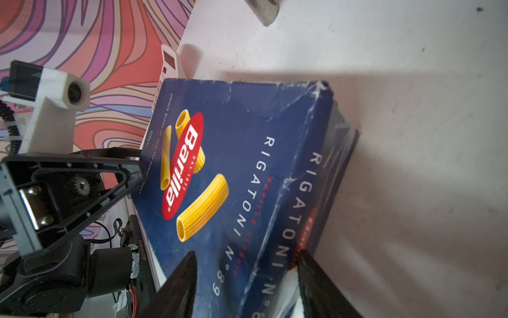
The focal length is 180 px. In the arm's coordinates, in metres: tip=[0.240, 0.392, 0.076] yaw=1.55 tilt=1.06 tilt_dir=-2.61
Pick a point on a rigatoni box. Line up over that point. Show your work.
Rigatoni box: pixel (239, 165)
Spot straight below the gripper: (242, 259)
Gap right in the picture ≈ 0.006 m
Gap up in the picture ≈ 0.045 m
Picture right, in the arm's axes = (cos(yaw), sin(yaw)) = (cos(1.55), sin(1.55)) = (0.021, 1.000)
Picture up, in the arm's axes = (-sin(yaw), cos(yaw)) = (-1.000, 0.021)
Move = gap right × picture right + gap up × picture up = 0.006 × (0.021, 1.000) + 0.045 × (-1.000, 0.021) = (-0.045, 0.007) m
Goal = tip + move = (0.240, 0.392) + (-0.045, 0.007) = (0.195, 0.399) m
Distance to move = √((-0.045)² + 0.007²) = 0.046 m
Lined up already (within 0.02 m)? 0.046 ≥ 0.02, so no
